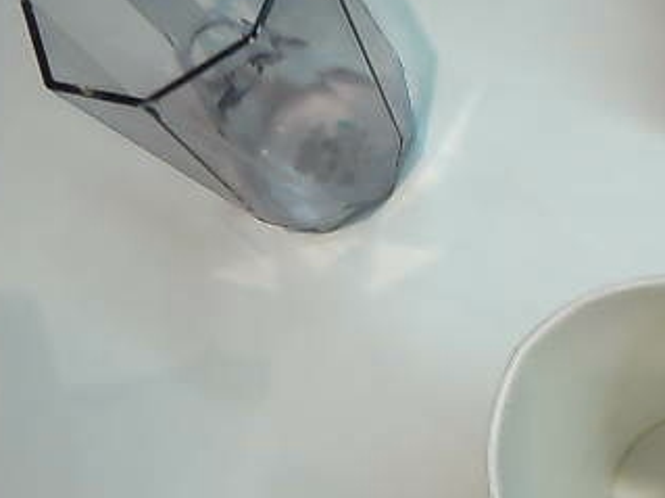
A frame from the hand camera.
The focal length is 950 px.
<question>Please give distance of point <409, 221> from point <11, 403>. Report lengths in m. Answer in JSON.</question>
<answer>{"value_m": 0.158}</answer>
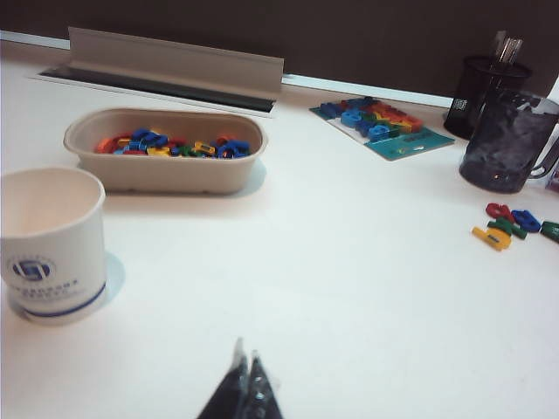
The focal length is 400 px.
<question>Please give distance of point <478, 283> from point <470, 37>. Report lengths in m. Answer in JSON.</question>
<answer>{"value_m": 0.432}</answer>
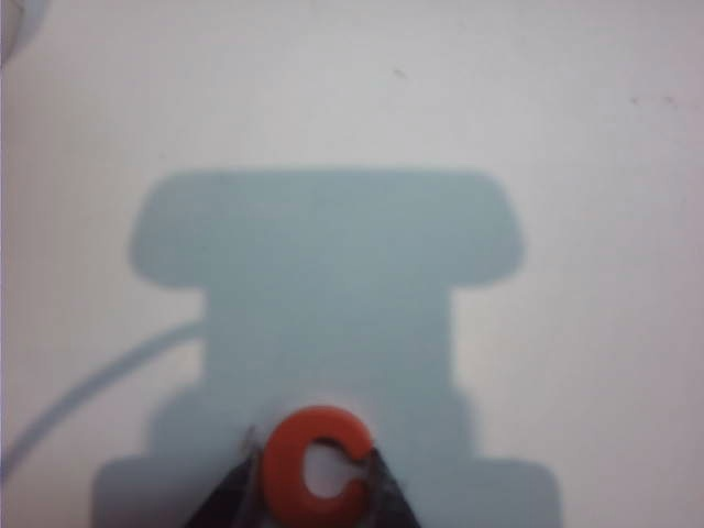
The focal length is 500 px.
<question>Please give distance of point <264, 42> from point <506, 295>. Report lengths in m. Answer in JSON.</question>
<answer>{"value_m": 0.074}</answer>
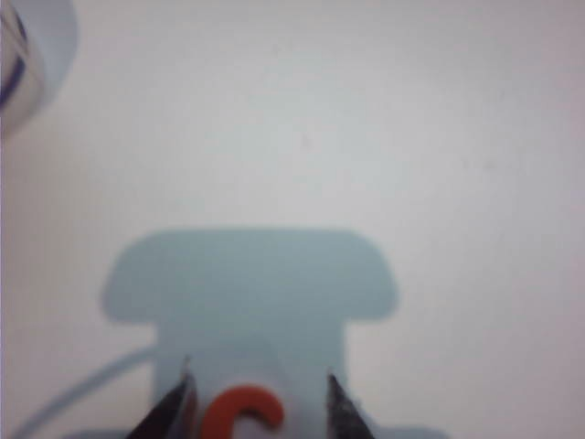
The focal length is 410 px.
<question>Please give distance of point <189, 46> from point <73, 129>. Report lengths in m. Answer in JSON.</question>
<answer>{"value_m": 0.047}</answer>
